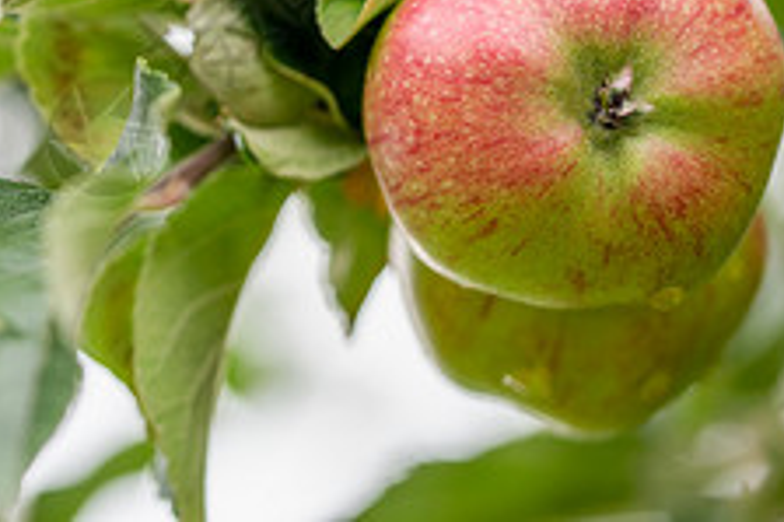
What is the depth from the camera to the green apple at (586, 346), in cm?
100.8
